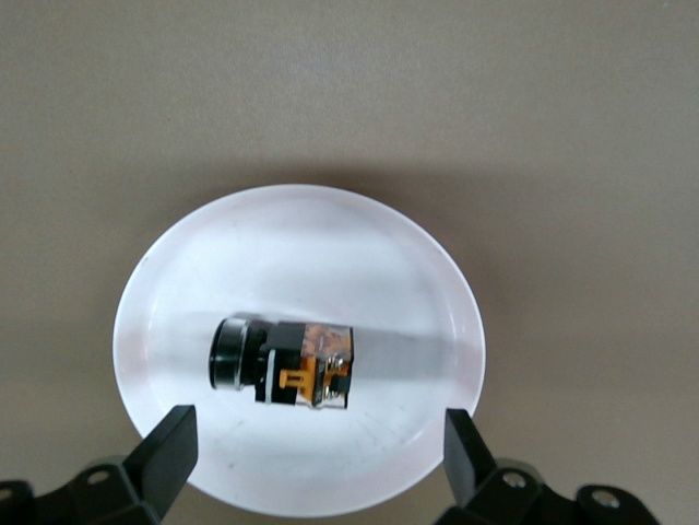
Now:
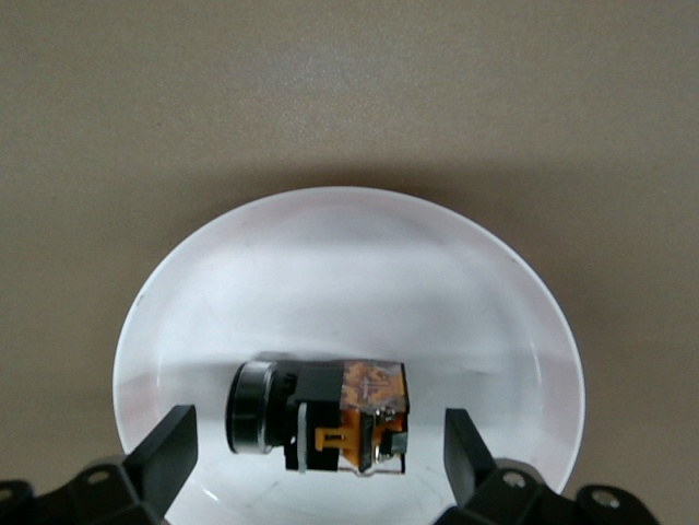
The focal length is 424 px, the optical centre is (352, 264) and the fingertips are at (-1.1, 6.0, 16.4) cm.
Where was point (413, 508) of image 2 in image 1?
[352, 445]
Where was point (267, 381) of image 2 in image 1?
[243, 334]
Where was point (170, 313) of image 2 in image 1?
[166, 275]
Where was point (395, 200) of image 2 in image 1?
[355, 199]
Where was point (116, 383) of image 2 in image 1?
[116, 332]
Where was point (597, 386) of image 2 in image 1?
[498, 354]
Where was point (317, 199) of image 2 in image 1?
[294, 193]
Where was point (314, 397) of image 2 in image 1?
[281, 346]
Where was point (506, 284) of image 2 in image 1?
[435, 272]
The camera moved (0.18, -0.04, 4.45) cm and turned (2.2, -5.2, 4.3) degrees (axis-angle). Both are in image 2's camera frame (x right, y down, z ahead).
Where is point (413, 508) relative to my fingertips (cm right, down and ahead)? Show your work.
In image 1: (352, 445)
Lens distortion: small
Corrected for the turn = (352, 445) rotated by (-2.2, 5.2, -4.3) degrees = (405, 464)
Disparity in y = 464 - 508 = -44 px
Pixels from centre = 464 - 264 = 200 px
Depth = (focal length * move down - pixels from centre * move ahead) / disparity = (424 * (-0.04) - 200 * 4.45) / (-44) = (-16.96 - 890) / (-44) = -906.96 / (-44) = 20.6 cm
Right of the camera = (x - centre x) * depth / focal length = (413 - 352) * 20.6 / 424 = 3.0 cm
Down from the camera = (y - centre y) * depth / focal length = (508 - 264) * 20.6 / 424 = 11.9 cm
Offset = (right, down, depth) - fingertips = (3.0, 11.9, 20.6) - (-1.1, 6.0, 16.4) = (4.1, 5.9, 4.2) cm
Would closing now pinch that exact spot? no
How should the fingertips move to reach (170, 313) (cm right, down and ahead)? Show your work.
In image 1: (166, 275)
Lens distortion: small
Corrected for the turn = (166, 275) rotated by (-2.2, 5.2, -4.3) degrees = (212, 303)
Disparity in x = 212 - 170 = 42 px
Pixels from centre = 212 - 352 = -140 px
Depth = (focal length * move right - pixels from centre * move ahead) / disparity = (424 * 0.18 - (-140) * 4.45) / 42 = (76.32 - (-623)) / 42 = 699.32 / 42 = 16.7 cm
Right of the camera = (x - centre x) * depth / focal length = (170 - 352) * 16.7 / 424 = -7.2 cm
Down from the camera = (y - centre y) * depth / focal length = (313 - 264) * 16.7 / 424 = 1.9 cm
Offset = (right, down, depth) - fingertips = (-7.2, 1.9, 16.7) - (-1.1, 6.0, 16.4) = (-6.1, -4.1, 0.3) cm
Would closing now pinch that exact spot? no
